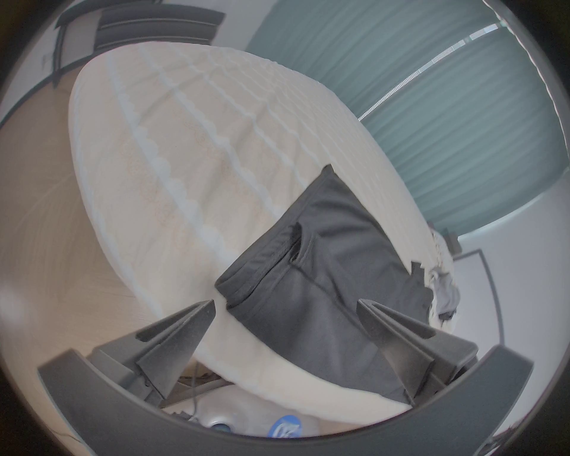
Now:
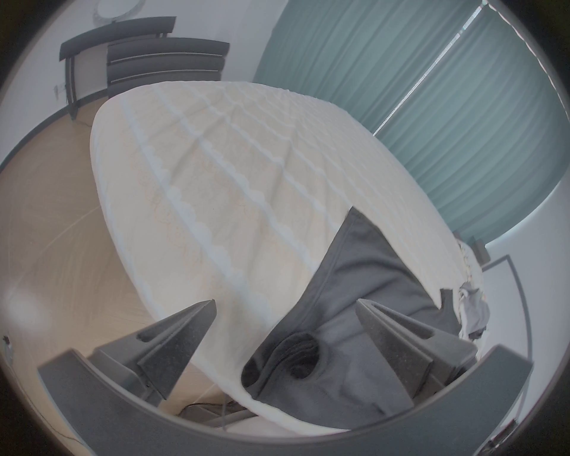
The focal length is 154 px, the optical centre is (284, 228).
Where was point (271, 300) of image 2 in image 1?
[224, 236]
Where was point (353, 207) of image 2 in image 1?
[326, 166]
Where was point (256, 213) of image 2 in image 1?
[219, 154]
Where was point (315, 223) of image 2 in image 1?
[281, 173]
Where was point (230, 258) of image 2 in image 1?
[186, 191]
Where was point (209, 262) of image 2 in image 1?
[164, 192]
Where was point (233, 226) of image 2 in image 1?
[194, 163]
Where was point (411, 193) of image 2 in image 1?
[388, 176]
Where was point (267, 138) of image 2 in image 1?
[242, 96]
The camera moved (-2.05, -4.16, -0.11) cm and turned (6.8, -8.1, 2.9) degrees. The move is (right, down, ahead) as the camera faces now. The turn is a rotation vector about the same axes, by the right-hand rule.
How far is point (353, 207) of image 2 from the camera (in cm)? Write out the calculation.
Match in image 1: (326, 166)
Lens distortion: small
With the camera's turn undone = (326, 166) rotated by (-6.8, 8.1, -2.9) degrees = (345, 181)
Parallax in y = 181 − 207 = -26 px
Pixels from centre = 181 − 228 = -47 px
Depth = (focal length × move down − pixels from centre × move ahead) / parallax = (154 × (-4.16) − (-47) × (-0.11)) / (-26) = (-640.64 − 5.17) / (-26) = -645.81 / (-26) = 24.8 cm
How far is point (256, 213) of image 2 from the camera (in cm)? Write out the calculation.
Match in image 1: (219, 154)
Lens distortion: too large to triangulate
Depth by eye ≈ 17.1 cm
